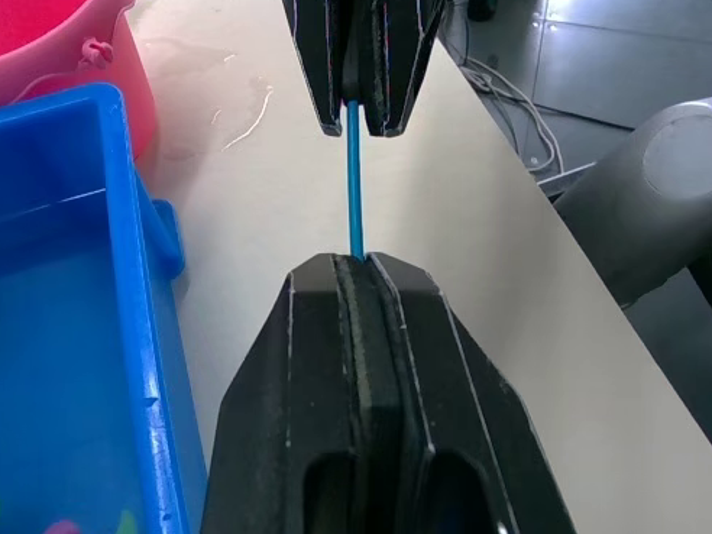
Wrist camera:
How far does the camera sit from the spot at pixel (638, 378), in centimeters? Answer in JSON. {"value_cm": 22.9}
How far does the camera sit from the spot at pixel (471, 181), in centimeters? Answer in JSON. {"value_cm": 28.4}
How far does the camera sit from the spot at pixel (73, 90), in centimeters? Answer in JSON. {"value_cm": 21.2}
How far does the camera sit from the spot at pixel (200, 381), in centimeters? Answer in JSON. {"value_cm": 22.3}
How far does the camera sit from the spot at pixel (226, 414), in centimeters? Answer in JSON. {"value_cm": 6.3}
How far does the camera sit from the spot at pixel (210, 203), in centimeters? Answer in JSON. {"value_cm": 27.8}
